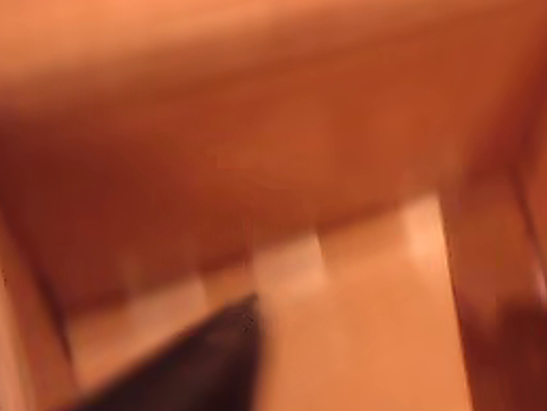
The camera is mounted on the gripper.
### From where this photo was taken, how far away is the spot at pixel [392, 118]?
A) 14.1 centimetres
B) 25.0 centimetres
B)

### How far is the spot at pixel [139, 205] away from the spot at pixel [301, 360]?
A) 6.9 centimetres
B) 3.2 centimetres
A)

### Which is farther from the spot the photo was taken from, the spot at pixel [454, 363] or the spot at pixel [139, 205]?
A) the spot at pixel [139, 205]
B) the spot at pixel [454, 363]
B)

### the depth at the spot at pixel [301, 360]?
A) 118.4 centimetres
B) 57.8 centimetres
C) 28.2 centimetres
C)

